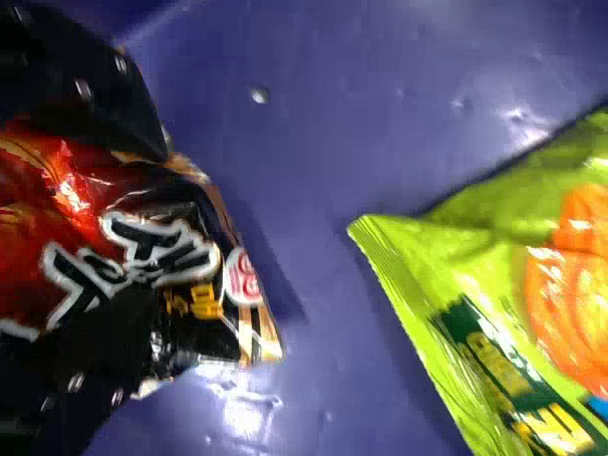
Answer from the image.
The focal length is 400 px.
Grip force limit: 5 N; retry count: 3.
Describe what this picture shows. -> A red and black shiny packet sits between dark gripper fingers on the left, and a bright green packet with orange shapes lies on a blue surface on the right.
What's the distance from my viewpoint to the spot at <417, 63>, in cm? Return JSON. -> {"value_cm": 19.0}
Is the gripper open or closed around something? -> The gripper looks partly closed, with its dark fingers around a shiny packet.
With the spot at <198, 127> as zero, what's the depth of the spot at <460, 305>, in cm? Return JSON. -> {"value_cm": -5.9}
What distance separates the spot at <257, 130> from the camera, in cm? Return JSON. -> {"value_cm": 20.7}
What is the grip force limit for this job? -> The grip force limit is 5 N.
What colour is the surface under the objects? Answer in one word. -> Blue
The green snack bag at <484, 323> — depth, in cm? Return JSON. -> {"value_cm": 15.1}
